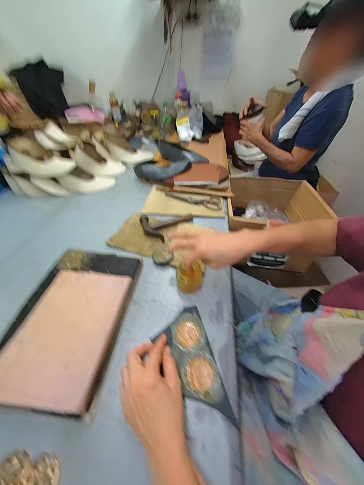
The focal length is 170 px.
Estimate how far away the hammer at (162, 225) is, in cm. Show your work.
Opposite edges: (139, 220), (192, 220)
True span across the view ≈ 17.7 cm
Apparent span = 192 - 139 = 53 px
Distance from the camera = focal length · true span / apparent span = 170 · 17.7 / 53 = 56.8 cm
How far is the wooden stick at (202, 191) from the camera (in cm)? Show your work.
Opposite edges: (172, 189), (233, 193)
True span across the view ≈ 24.5 cm
Apparent span = √((233 - 172)² + (193 - 189)²) = 61 px
Distance from the camera = focal length · true span / apparent span = 170 · 24.5 / 61 = 68.3 cm
